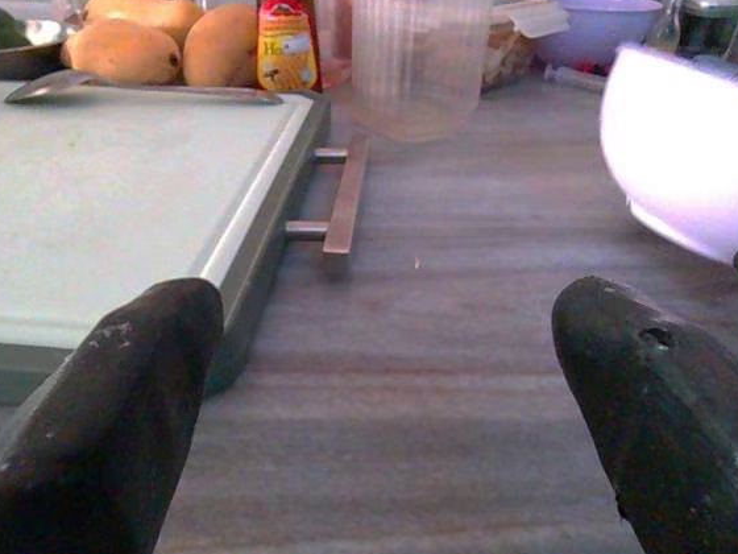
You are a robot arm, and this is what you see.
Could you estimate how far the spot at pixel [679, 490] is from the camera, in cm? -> 6.4
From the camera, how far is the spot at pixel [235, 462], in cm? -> 14.5
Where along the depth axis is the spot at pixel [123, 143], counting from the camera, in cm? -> 28.6
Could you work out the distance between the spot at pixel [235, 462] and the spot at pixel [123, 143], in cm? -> 21.1
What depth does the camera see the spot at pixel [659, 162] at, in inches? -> 8.0
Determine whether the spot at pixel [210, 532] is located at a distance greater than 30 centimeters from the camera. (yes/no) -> No
